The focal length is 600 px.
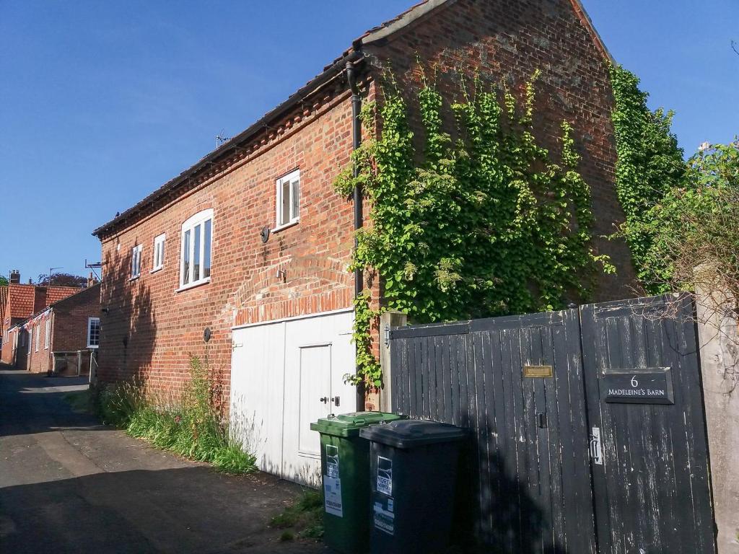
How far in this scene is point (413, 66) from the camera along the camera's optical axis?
28.8 feet

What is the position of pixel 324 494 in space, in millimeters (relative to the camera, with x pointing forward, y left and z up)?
(6234, 467, -2251)

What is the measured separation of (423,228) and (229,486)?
189 inches

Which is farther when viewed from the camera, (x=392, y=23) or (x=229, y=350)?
(x=229, y=350)

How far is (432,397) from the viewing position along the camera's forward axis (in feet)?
21.5

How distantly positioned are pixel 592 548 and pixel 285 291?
20.0ft

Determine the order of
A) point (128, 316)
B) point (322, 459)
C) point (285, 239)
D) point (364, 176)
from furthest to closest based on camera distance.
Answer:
point (128, 316), point (285, 239), point (364, 176), point (322, 459)

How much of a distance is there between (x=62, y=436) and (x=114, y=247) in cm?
689

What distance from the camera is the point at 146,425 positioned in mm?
13305

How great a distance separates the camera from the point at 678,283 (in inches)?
185

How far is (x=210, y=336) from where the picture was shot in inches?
466

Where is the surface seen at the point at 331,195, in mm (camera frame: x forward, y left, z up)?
(8789, 552, 1194)

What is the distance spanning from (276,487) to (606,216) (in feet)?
23.9

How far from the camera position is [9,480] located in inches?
365

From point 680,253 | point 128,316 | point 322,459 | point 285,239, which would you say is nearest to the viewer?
point 680,253

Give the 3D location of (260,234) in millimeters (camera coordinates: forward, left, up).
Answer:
(10539, 1899, 751)

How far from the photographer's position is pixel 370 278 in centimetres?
775

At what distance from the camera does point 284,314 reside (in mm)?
9484

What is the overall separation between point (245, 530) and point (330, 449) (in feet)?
5.25

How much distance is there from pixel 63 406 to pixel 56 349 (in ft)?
56.4

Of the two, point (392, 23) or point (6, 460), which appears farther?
point (6, 460)

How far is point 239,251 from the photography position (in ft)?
36.4

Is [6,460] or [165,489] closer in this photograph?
[165,489]
